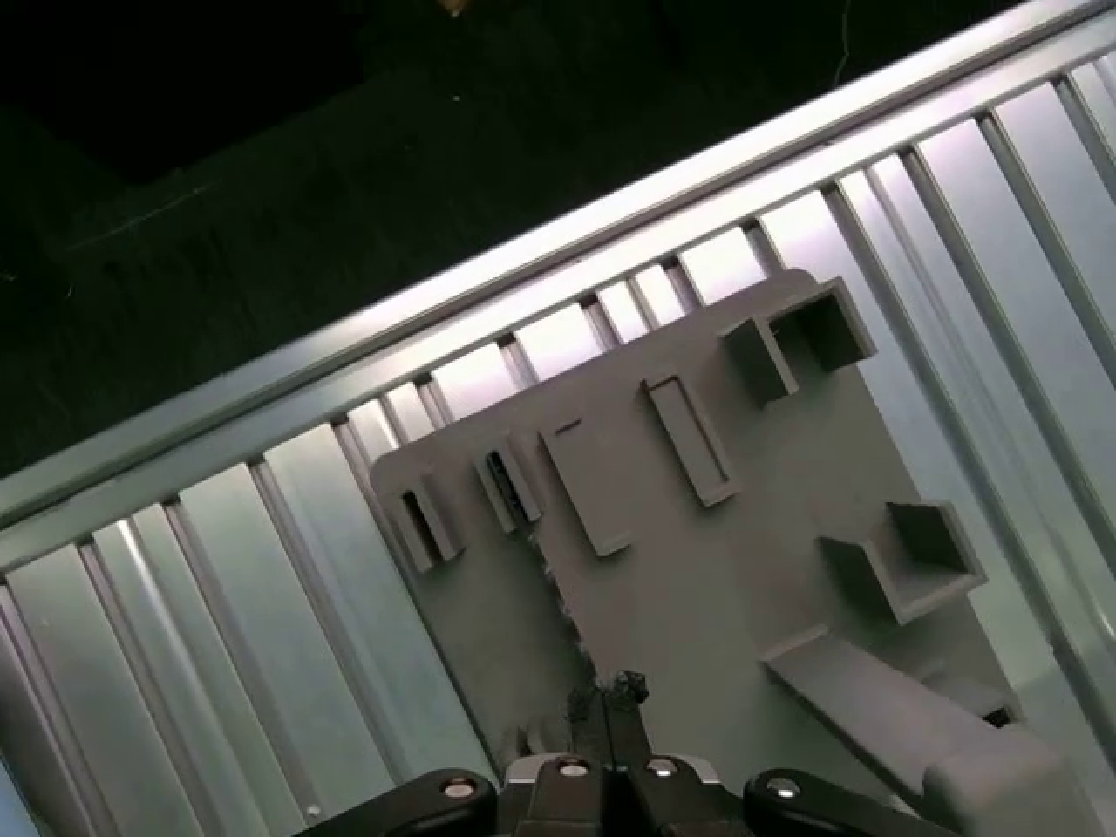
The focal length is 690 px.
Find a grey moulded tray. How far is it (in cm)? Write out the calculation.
Position in the image: (694, 501)
Edge pixels: (463, 691), (910, 479)
Apparent span = √((910 − 463)² + (691 − 479)²) = 495 px
True span ≈ 20.9 cm
Depth = focal length × true span / apparent span = 690 × 20.9 / 495 = 29.1 cm
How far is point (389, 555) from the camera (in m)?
0.292
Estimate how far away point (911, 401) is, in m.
0.300
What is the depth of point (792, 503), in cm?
29.0
